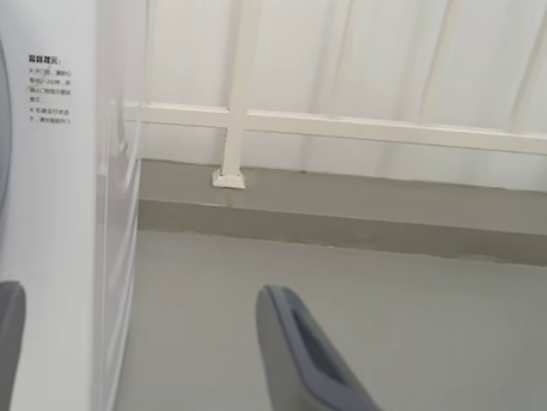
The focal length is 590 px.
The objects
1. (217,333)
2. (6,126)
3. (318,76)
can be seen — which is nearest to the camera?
(6,126)

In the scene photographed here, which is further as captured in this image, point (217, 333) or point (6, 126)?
point (217, 333)

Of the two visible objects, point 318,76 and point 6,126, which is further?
point 318,76

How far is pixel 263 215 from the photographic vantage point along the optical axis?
1238 mm

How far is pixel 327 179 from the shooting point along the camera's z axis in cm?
142.3

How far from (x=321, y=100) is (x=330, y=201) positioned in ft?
0.703

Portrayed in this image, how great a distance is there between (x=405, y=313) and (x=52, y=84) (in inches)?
33.34

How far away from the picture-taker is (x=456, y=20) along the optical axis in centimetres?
126.9

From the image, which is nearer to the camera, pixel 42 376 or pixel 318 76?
pixel 42 376

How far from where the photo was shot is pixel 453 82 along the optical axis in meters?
1.329

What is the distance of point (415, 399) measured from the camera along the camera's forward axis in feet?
2.882

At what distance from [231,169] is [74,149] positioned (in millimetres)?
872

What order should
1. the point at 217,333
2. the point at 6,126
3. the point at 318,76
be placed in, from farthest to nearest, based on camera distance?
the point at 318,76
the point at 217,333
the point at 6,126

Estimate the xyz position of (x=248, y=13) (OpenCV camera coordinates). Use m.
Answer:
(-0.049, -0.356, 1.114)

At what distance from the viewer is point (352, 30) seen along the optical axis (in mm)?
1241

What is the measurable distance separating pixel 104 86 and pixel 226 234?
0.863 metres

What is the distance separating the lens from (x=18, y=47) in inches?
13.66

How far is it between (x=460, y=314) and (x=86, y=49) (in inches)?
35.96

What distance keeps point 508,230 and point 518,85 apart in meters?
0.298

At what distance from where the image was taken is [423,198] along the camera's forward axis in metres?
1.416

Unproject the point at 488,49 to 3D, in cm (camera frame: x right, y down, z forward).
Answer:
(41.5, -31.1, 130.8)

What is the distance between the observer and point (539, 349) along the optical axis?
41.30 inches

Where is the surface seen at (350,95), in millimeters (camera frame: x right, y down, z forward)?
(150, -230, 1302)
